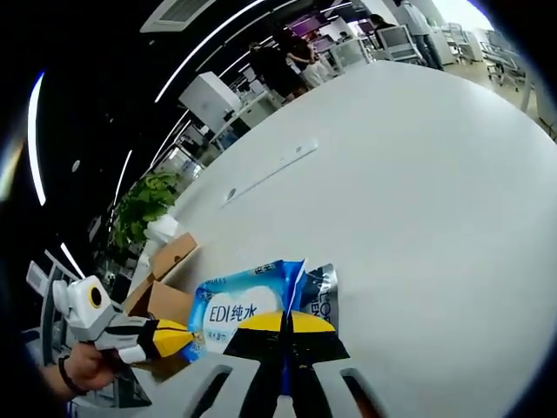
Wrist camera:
point (228, 142) z distance from camera:
3.879 meters
point (410, 105) z distance from camera:
0.228 meters
estimated 3D distance, point (228, 142) to point (201, 114):
1.751 meters
point (206, 306) observed depth:
0.179 meters
